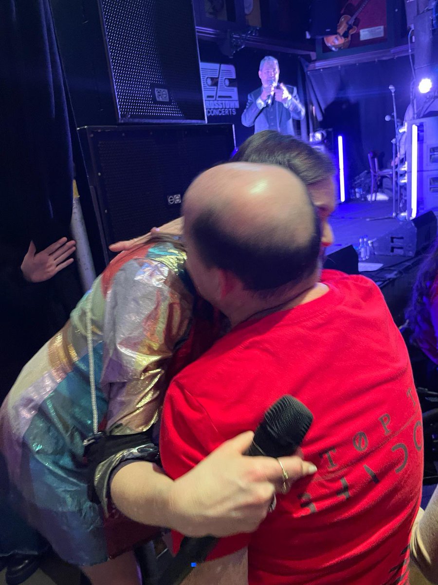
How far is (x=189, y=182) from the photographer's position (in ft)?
5.83

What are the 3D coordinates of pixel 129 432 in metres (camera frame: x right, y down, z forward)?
(-0.14, 0.22, 0.64)

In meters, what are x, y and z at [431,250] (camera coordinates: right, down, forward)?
(0.80, -0.16, 1.55)

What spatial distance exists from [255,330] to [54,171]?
114cm

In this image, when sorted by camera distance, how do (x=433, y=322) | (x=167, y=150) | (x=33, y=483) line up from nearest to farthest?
(x=33, y=483) < (x=433, y=322) < (x=167, y=150)

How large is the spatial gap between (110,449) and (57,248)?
3.47ft

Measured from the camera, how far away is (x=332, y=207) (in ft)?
2.57

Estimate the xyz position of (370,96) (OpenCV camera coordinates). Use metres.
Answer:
(2.63, -3.40, 7.16)

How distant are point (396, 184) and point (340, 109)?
2.22 meters

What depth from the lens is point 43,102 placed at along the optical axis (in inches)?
52.4

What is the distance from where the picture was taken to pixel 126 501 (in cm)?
58

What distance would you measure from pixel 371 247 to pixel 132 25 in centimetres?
246

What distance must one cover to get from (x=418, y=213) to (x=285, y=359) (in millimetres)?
5549

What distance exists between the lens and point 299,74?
663 cm

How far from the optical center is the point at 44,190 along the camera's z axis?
4.58 ft

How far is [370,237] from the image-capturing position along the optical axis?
4418 mm

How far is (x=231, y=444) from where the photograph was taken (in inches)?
19.1

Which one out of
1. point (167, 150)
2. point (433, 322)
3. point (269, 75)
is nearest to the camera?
point (433, 322)

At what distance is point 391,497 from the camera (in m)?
0.57

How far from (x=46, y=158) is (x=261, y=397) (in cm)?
123

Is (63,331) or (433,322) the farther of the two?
(433,322)

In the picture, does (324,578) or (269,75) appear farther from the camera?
(269,75)

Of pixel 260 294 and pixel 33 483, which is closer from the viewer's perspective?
pixel 260 294
